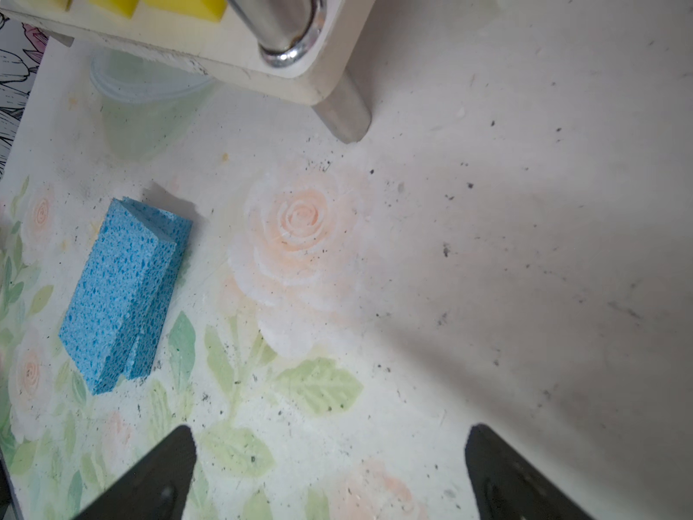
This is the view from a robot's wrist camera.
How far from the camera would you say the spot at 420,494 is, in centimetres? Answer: Approx. 13.0 centimetres
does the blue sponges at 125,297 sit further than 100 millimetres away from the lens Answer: Yes
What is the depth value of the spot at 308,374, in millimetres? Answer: Approx. 163 millimetres
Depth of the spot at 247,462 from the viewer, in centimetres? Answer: Approx. 16.9 centimetres
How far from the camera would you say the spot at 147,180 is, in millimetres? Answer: Approx. 257 millimetres
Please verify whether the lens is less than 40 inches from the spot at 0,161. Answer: Yes
